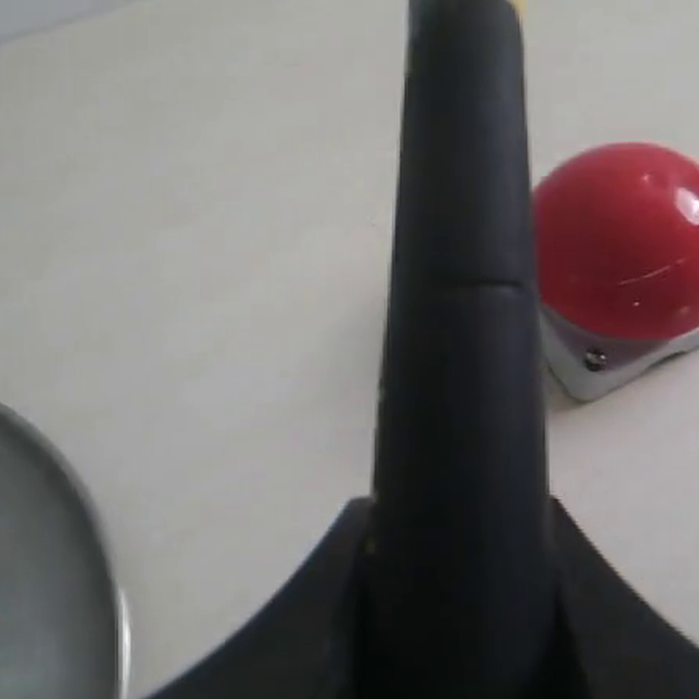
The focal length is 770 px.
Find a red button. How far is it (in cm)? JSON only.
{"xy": [633, 236], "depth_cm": 29.4}
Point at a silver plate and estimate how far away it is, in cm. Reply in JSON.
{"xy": [27, 599], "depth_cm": 26.9}
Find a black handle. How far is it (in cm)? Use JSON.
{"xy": [460, 315], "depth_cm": 9.4}
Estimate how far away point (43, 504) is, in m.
0.282
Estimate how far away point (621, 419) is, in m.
0.326
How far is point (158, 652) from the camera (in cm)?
26.8
